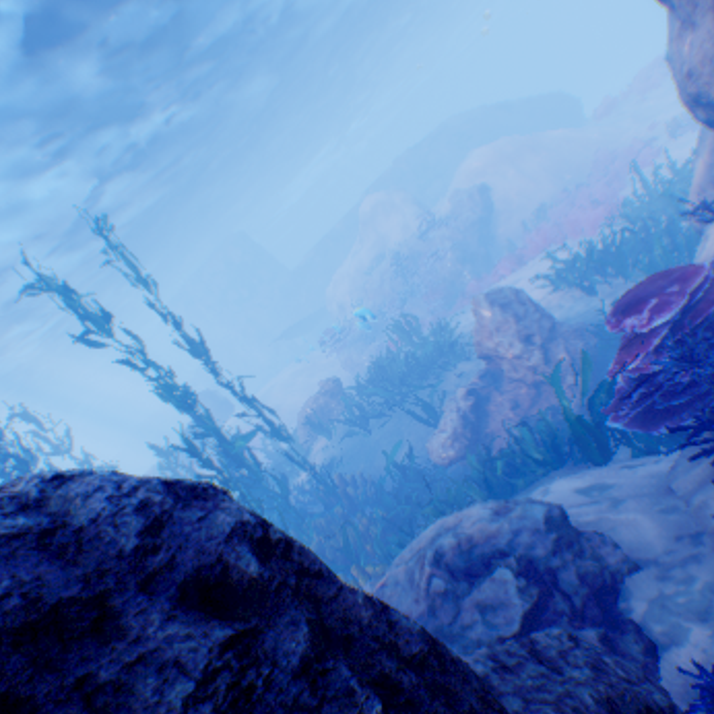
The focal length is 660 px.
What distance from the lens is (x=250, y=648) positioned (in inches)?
73.3

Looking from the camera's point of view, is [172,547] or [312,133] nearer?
[172,547]

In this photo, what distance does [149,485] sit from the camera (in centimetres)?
240

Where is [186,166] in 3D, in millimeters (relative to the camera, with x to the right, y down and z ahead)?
(-8185, -9085, 32134)

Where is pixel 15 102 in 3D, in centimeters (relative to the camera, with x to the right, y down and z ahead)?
(-858, -636, 1685)

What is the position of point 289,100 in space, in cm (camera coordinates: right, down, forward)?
(-365, -1381, 3645)

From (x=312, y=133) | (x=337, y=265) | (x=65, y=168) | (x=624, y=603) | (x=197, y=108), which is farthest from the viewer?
(x=312, y=133)

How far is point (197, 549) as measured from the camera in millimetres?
2122

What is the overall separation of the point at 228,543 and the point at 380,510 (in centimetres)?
1042

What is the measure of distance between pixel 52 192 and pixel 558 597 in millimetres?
22920

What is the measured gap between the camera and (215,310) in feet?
161

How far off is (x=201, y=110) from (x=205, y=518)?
91.5ft

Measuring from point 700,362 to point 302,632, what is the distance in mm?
4679

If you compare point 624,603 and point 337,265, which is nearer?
point 624,603

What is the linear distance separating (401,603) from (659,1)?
820 centimetres

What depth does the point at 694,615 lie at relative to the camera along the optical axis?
457cm

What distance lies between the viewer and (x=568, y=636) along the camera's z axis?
3366 mm

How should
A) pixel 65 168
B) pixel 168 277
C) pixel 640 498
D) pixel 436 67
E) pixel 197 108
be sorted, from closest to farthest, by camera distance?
pixel 640 498 < pixel 65 168 < pixel 197 108 < pixel 168 277 < pixel 436 67

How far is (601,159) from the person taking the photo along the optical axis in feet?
85.4

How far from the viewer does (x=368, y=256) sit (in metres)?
34.2

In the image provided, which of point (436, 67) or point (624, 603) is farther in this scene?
point (436, 67)

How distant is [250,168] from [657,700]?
43020 mm

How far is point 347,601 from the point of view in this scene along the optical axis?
2352 millimetres
